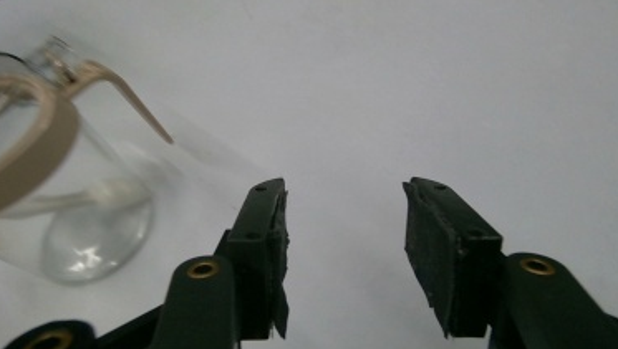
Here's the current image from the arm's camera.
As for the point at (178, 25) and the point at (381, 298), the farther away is the point at (178, 25).
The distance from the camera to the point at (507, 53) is 272 mm.
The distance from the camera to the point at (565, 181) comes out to 205 mm.
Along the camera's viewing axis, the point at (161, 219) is 229 mm out.
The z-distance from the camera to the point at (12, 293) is 213 mm.
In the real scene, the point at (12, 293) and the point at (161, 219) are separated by 94 mm, point to point.
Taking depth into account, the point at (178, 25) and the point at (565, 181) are 350 mm apart.
